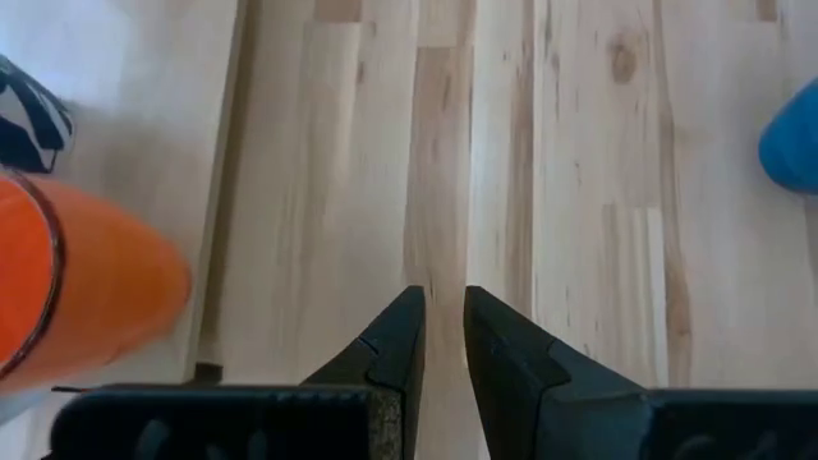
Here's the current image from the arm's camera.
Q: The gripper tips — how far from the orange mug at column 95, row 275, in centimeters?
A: Looks like 14.0 centimeters.
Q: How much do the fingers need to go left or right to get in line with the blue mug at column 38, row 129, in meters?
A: 0.228 meters left, roughly.
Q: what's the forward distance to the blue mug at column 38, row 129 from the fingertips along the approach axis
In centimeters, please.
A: That'd be 14.8 centimeters.
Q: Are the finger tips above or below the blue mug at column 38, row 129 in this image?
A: The finger tips appear below the blue mug at column 38, row 129 in the image.
